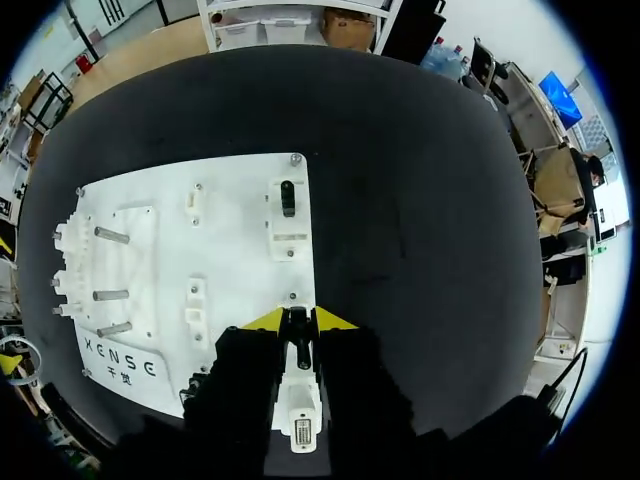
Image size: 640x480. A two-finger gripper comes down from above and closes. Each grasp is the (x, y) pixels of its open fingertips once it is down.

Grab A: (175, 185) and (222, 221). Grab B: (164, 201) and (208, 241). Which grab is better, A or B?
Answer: A

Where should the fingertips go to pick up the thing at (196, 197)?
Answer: [[182, 199], [215, 203]]

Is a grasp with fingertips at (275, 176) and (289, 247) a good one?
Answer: Yes

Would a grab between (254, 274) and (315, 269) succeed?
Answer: No

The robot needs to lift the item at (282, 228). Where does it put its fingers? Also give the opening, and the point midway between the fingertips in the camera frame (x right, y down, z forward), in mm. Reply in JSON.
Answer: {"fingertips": [[265, 208], [311, 209]], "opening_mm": 32, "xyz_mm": [-14, -17, 146]}

